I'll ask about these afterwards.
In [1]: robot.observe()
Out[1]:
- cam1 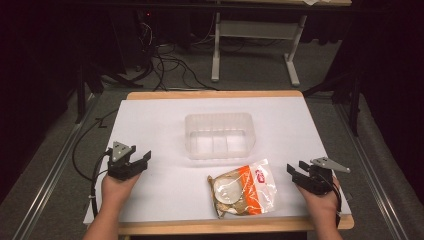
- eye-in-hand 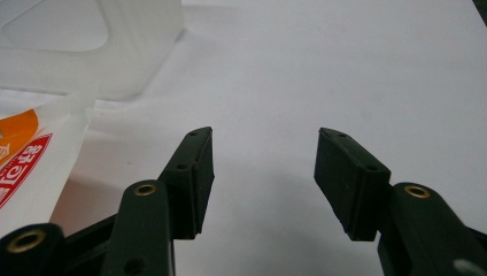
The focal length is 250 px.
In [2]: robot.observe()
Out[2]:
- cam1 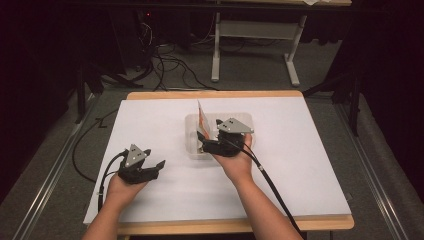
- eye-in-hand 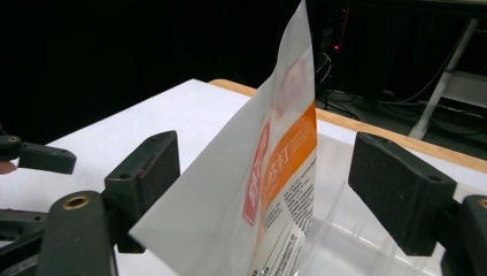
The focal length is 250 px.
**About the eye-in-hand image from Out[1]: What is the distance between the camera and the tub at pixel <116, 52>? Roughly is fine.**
Approx. 177 millimeters

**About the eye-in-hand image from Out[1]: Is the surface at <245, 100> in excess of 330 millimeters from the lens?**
Nope

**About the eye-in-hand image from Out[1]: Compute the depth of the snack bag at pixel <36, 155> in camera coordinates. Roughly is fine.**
Approx. 121 millimeters

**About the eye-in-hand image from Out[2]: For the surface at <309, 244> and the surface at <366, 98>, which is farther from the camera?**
The surface at <366, 98>

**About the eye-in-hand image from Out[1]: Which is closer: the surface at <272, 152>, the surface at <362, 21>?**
The surface at <272, 152>

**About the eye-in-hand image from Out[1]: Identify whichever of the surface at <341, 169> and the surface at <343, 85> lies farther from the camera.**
The surface at <343, 85>

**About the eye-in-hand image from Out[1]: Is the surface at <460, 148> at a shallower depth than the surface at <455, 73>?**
Yep

